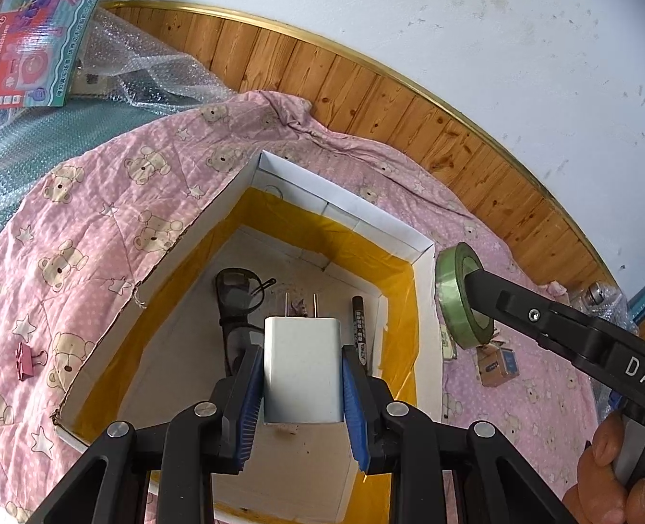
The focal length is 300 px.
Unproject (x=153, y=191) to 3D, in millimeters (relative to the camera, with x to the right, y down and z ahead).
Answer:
(-225, -99, 342)

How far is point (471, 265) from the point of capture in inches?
5.08

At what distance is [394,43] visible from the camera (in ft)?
1.55

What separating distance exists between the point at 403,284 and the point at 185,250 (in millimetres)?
253

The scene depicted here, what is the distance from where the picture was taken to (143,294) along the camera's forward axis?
15.7 centimetres

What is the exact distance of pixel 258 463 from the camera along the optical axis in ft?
0.69

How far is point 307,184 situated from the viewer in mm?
311

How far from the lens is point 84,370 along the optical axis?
108 millimetres

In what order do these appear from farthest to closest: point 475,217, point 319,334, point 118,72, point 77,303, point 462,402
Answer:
point 475,217, point 118,72, point 462,402, point 77,303, point 319,334

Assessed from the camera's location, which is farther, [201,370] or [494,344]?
[494,344]

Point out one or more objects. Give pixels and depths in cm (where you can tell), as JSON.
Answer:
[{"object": "open white box", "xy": [338, 213], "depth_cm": 33.0}, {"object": "bed", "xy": [75, 220], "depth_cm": 26.9}, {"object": "black marker", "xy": [360, 331], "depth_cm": 34.3}, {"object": "roll", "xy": [456, 297], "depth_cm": 10.6}, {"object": "pink clip", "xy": [25, 360]}, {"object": "white charger", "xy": [302, 369], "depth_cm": 10.4}]

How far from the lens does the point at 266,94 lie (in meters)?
0.55

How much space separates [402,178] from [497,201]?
10.37 inches

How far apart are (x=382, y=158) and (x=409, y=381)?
51.2 cm

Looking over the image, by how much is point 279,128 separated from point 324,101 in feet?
0.41

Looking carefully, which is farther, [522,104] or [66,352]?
[522,104]

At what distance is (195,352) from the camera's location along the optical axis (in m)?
0.25

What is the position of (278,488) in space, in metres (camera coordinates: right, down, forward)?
(-0.035, 0.199, 0.202)
